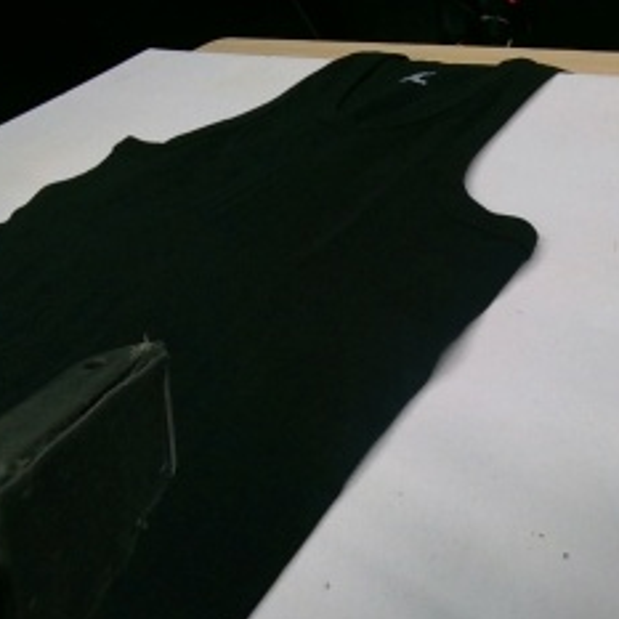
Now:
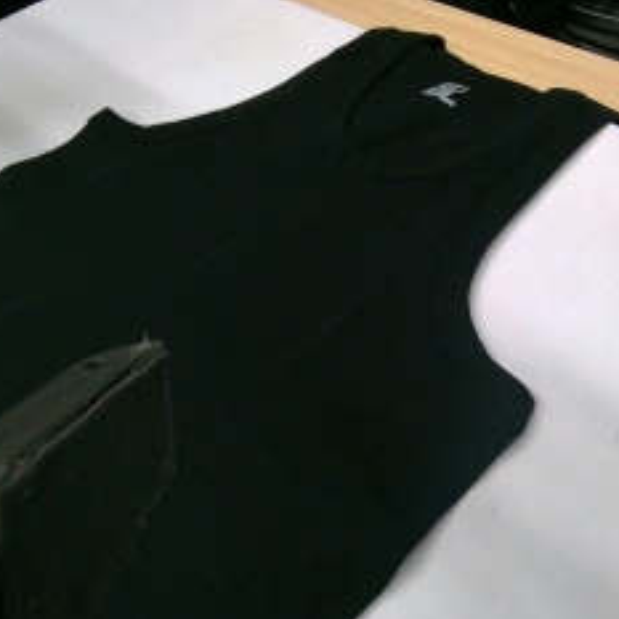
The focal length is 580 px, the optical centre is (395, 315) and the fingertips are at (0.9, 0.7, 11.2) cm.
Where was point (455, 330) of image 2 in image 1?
[456, 203]
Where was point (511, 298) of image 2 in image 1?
[500, 183]
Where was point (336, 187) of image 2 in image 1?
[335, 144]
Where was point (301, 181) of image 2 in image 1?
[304, 147]
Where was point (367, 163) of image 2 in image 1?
[360, 125]
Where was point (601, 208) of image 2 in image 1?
[564, 119]
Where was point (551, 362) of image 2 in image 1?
[544, 210]
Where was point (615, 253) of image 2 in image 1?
[582, 141]
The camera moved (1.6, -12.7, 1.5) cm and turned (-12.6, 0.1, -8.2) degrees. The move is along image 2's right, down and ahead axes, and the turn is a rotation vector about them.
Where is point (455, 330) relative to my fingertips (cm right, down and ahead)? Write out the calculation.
Same point in image 1: (456, 203)
Lens distortion: small
Without the rotation = (456, 203) rotated by (12.6, -0.1, 8.2) degrees = (485, 74)
Parallax in y = 74 − 330 = -256 px
Pixels from centre = 74 − 315 = -241 px
Depth = (focal length × move down − pixels from centre × move ahead) / parallax = (580 × (-12.7) − (-241) × 1.5) / (-256) = (-7366 − (-361.5)) / (-256) = -7004.5 / (-256) = 27.4 cm
Right of the camera = (x − centre x) × depth / focal length = (455 − 395) × 27.4 / 580 = 2.8 cm
Down from the camera = (y − centre y) × depth / focal length = (330 − 315) × 27.4 / 580 = 0.7 cm
From the fingertips = (right, down, depth) − fingertips = (2.8, 0.7, 27.4) − (0.9, 0.7, 11.2) = (1.9, 0.0, 16.2) cm
If I closed now, would that point be between the fingertips? no
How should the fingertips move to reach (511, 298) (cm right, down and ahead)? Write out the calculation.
Same point in image 1: (500, 183)
Lens distortion: small
Without the rotation = (500, 183) rotated by (12.6, -0.1, 8.2) degrees = (536, 58)
Parallax in y = 58 − 298 = -240 px
Pixels from centre = 58 − 315 = -257 px
Depth = (focal length × move down − pixels from centre × move ahead) / parallax = (580 × (-12.7) − (-257) × 1.5) / (-240) = (-7366 − (-385.5)) / (-240) = -6980.5 / (-240) = 29.1 cm
Right of the camera = (x − centre x) × depth / focal length = (511 − 395) × 29.1 / 580 = 5.8 cm
Down from the camera = (y − centre y) × depth / focal length = (298 − 315) × 29.1 / 580 = -0.9 cm
From the fingertips = (right, down, depth) − fingertips = (5.8, -0.9, 29.1) − (0.9, 0.7, 11.2) = (4.9, -1.6, 17.9) cm
If I closed now, would that point be between the fingertips? no
